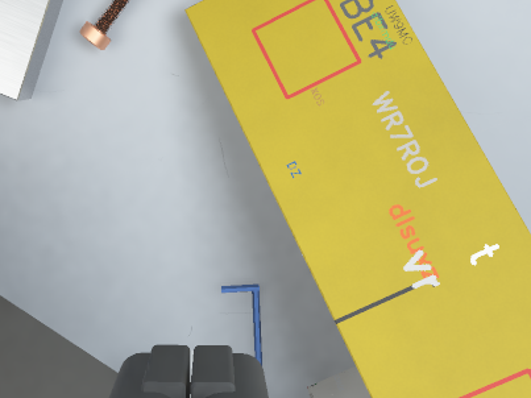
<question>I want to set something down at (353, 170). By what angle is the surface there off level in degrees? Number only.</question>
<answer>25</answer>
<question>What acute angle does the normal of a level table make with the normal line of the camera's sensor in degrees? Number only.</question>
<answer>14</answer>
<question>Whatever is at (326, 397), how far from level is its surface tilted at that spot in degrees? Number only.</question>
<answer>90</answer>
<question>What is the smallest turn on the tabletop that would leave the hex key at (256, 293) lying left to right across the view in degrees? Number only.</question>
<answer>88</answer>
